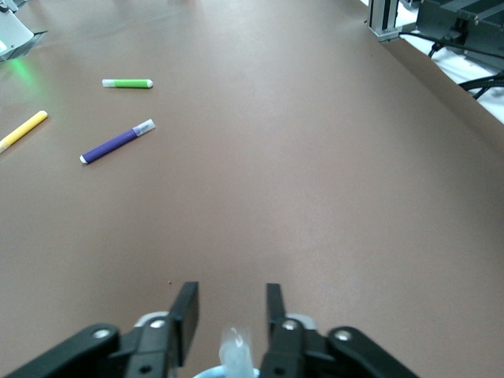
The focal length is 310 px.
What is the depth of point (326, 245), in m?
0.318
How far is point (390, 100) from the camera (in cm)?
44.6
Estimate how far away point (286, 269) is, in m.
0.310
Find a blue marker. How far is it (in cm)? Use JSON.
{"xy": [138, 130], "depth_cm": 51.7}
